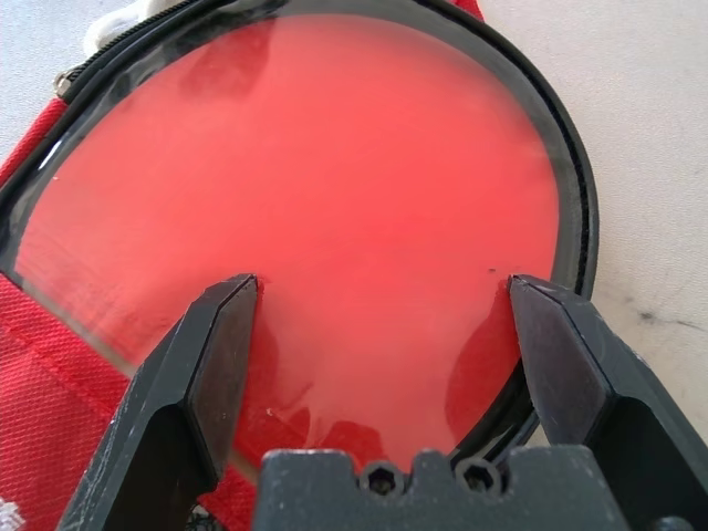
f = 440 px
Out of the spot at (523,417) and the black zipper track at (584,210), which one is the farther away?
black zipper track at (584,210)

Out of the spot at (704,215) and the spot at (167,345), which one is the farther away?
spot at (704,215)

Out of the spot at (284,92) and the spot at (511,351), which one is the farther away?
spot at (284,92)

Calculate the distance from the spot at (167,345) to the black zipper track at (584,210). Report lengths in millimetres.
126

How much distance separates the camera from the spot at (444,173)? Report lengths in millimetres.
140

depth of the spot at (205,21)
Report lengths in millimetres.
153

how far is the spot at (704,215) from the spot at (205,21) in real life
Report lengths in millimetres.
189

